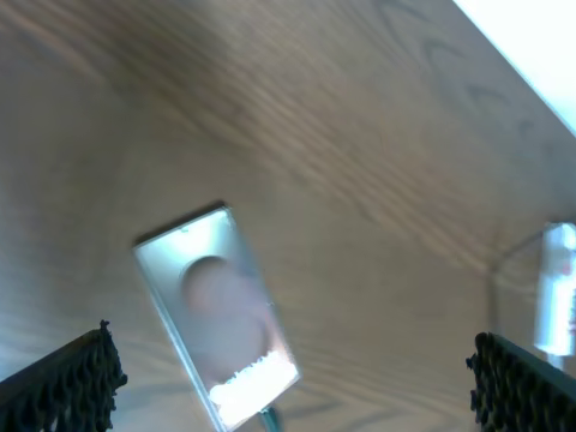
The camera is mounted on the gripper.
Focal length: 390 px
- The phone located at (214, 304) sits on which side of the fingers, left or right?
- Left
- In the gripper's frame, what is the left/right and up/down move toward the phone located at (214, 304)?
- Left 7.0 cm, down 12.1 cm
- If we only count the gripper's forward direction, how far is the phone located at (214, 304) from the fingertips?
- 16.9 cm
